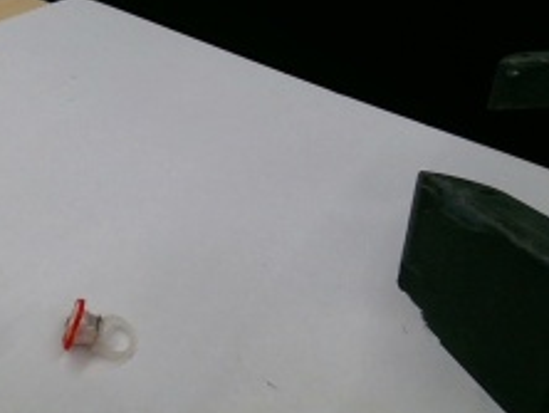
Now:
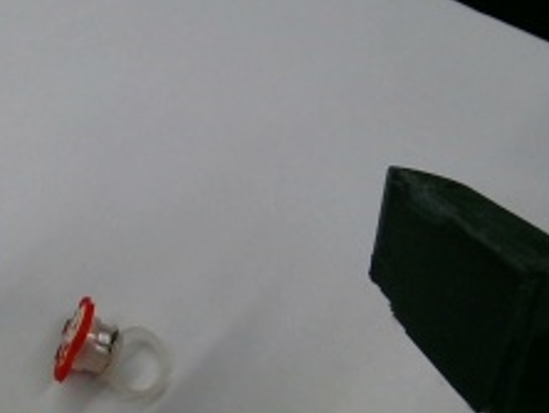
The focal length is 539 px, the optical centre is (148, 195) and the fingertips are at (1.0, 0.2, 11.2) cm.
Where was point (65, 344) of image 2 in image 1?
[68, 328]
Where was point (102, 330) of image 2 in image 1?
[91, 317]
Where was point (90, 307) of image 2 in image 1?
[82, 304]
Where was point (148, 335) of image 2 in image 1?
[122, 321]
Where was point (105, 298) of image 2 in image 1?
[95, 299]
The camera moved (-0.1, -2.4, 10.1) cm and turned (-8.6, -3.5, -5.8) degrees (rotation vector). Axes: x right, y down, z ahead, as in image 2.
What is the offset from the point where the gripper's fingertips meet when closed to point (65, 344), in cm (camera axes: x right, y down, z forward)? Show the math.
Same point in image 1: (68, 328)
Lens distortion: small
With the camera's turn undone = (68, 328) rotated by (8.6, 3.5, 5.8) degrees = (94, 237)
Shift in y = 237 - 344 = -107 px
Pixels from centre = 237 - 195 = 42 px
Depth = (focal length * move down - pixels from centre * move ahead) / shift = (539 * (-2.4) - 42 * 10.1) / (-107) = (-1293.6 - 424.2) / (-107) = -1717.8 / (-107) = 16.1 cm
Right of the camera = (x - centre x) * depth / focal length = (65 - 148) * 16.1 / 539 = -2.5 cm
Down from the camera = (y - centre y) * depth / focal length = (344 - 195) * 16.1 / 539 = 4.5 cm
Offset = (right, down, depth) - fingertips = (-2.5, 4.5, 16.1) - (1.0, 0.2, 11.2) = (-3.5, 4.3, 4.9) cm
Would the fingertips close on that exact spot? no
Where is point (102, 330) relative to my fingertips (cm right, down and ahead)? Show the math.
Same point in image 1: (91, 317)
Lens distortion: small
With the camera's turn undone = (91, 317) rotated by (8.6, 3.5, 5.8) degrees = (117, 229)
Shift in y = 229 - 330 = -101 px
Pixels from centre = 229 - 195 = 34 px
Depth = (focal length * move down - pixels from centre * move ahead) / shift = (539 * (-2.4) - 34 * 10.1) / (-101) = (-1293.6 - 343.4) / (-101) = -1637 / (-101) = 16.2 cm
Right of the camera = (x - centre x) * depth / focal length = (102 - 148) * 16.2 / 539 = -1.4 cm
Down from the camera = (y - centre y) * depth / focal length = (330 - 195) * 16.2 / 539 = 4.1 cm
Offset = (right, down, depth) - fingertips = (-1.4, 4.1, 16.2) - (1.0, 0.2, 11.2) = (-2.4, 3.9, 5.0) cm
Would the fingertips close on that exact spot? no
